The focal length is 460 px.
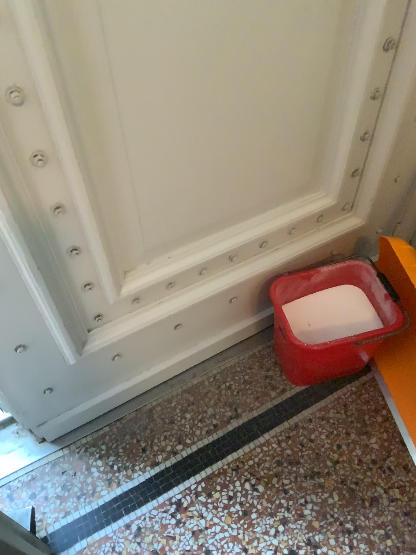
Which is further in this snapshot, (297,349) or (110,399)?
(110,399)

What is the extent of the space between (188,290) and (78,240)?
1.13 ft

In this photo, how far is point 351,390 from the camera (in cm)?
131

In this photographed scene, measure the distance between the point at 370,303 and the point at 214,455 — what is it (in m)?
0.58

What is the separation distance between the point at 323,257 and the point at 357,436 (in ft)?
1.63

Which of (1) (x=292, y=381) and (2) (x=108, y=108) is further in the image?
(1) (x=292, y=381)

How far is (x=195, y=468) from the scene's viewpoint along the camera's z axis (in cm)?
119

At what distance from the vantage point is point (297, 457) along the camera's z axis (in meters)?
1.19

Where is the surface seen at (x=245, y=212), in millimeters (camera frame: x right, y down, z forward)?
(87, -137, 1064)

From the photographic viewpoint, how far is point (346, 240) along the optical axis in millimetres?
1386

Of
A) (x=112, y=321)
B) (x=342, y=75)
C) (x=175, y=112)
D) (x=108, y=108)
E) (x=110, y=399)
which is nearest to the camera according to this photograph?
(x=108, y=108)

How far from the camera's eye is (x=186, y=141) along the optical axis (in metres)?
0.84

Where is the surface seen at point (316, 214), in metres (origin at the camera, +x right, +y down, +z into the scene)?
(0.29, -0.15, 1.21)

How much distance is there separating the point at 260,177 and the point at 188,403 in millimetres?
670

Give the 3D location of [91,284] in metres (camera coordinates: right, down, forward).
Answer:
(-0.24, 0.03, 0.96)

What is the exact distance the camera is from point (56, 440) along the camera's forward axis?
124cm

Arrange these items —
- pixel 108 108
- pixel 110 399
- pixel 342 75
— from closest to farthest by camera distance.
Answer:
pixel 108 108
pixel 342 75
pixel 110 399

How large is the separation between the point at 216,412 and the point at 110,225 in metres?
0.65

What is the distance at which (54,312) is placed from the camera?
0.92m

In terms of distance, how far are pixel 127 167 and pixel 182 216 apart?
0.62 feet

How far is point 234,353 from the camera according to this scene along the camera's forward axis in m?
1.39

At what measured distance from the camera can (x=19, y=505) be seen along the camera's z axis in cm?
110

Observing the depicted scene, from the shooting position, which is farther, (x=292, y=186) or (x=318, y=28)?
(x=292, y=186)
